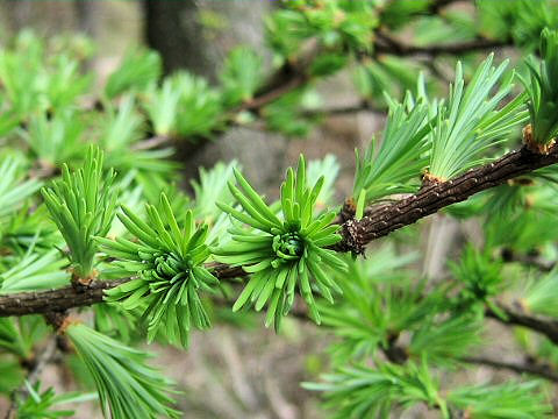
Q1. How much is the width of the larch needles bright green seen at [281, 247]?
(a) 3.1 cm
(b) 6.6 cm
A1. (a) 3.1 cm

